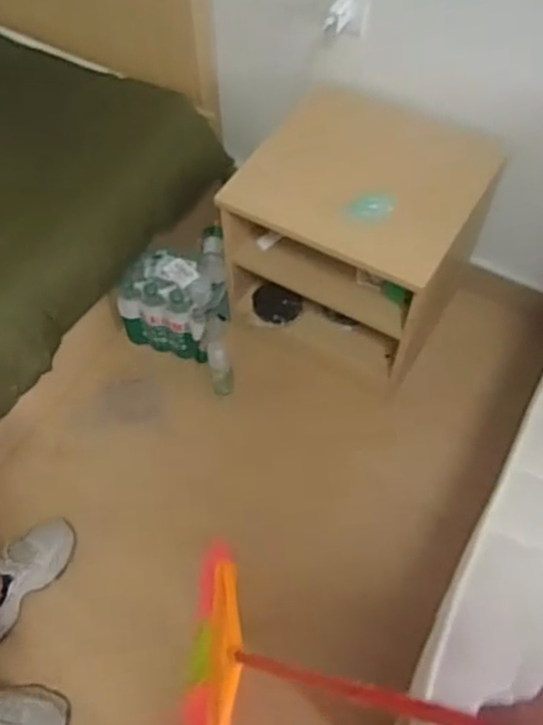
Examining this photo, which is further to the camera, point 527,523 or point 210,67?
point 210,67

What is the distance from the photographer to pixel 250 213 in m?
1.533

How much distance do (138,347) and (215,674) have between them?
84.8cm

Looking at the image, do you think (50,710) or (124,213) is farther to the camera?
(124,213)

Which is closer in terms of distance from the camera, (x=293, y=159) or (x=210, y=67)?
(x=293, y=159)

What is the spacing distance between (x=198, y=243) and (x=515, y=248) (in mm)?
890

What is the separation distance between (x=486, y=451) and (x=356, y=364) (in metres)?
0.402

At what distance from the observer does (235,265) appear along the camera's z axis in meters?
1.710

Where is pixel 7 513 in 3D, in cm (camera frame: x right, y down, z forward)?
(-61.6, 35.3, 152.3)

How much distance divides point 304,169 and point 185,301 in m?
0.427

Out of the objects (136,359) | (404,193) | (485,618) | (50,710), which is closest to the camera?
(485,618)

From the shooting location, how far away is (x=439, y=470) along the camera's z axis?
5.933 ft

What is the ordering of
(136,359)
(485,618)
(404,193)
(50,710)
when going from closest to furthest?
(485,618) → (50,710) → (404,193) → (136,359)

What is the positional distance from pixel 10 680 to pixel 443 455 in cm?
118.9

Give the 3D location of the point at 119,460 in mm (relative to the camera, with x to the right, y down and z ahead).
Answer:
(-384, 248, 1673)

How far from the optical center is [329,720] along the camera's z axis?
52.25 inches

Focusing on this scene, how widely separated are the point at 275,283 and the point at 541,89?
0.741 m

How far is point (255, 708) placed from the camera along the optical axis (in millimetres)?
1241

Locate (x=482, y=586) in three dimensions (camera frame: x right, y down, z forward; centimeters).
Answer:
(34.2, 36.5, 111.2)

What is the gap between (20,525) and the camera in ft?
5.018

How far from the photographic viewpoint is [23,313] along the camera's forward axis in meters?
1.451

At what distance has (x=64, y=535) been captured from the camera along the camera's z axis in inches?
60.20

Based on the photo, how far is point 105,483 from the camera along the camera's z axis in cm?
164.0
